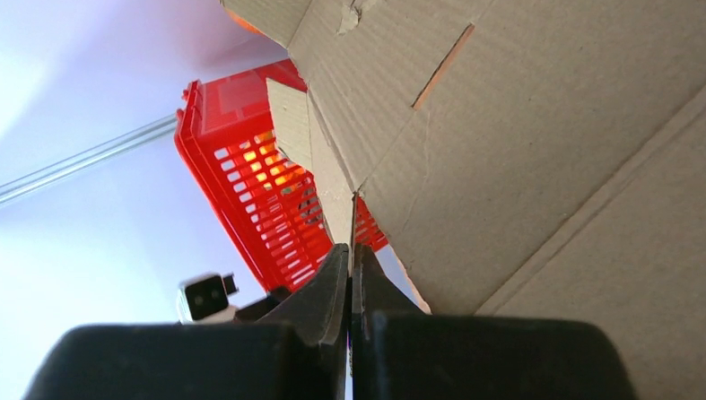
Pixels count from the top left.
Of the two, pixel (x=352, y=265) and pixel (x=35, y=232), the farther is pixel (x=35, y=232).
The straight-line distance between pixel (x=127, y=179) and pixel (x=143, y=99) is 21.7 centimetres.
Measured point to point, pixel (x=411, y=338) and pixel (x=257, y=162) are 46.8 centimetres apart.
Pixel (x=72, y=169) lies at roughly 89.9 centimetres from the camera.
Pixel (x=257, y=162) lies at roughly 48.0 centimetres from the camera.
